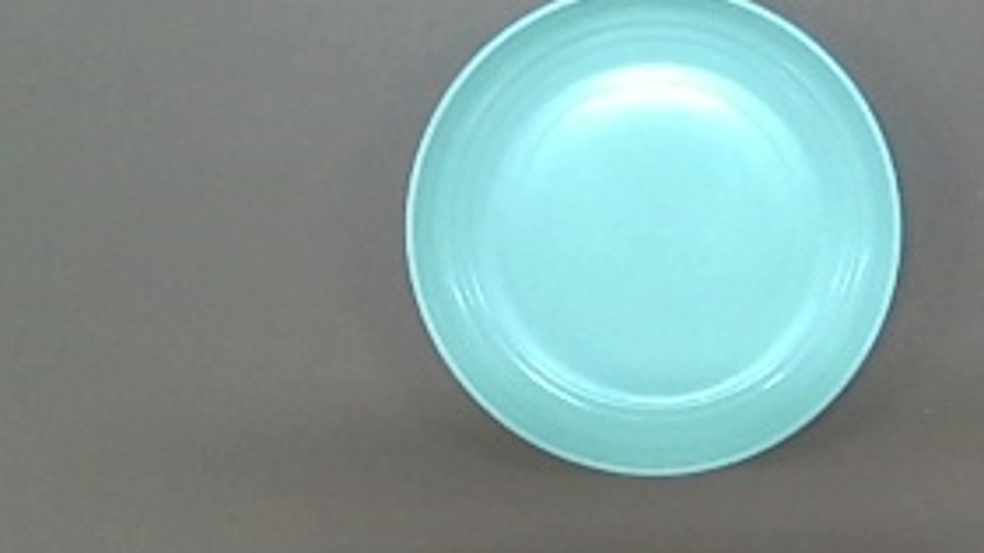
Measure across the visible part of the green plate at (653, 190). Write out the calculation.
Real size ≈ 19.5 cm
Edge pixels: (407, 229), (898, 229)
Size in pixels = 898 - 407 = 491 px
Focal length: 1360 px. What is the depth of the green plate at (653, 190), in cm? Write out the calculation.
Depth = focal length · real size / size in pixels = 1360 · 19.5 / 491 = 54.0 cm
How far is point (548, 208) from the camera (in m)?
0.558
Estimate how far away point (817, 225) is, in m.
0.557
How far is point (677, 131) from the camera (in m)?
0.554
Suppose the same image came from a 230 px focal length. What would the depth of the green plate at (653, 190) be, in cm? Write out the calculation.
Depth = focal length · real size / size in pixels = 230 · 19.5 / 491 = 9.1 cm
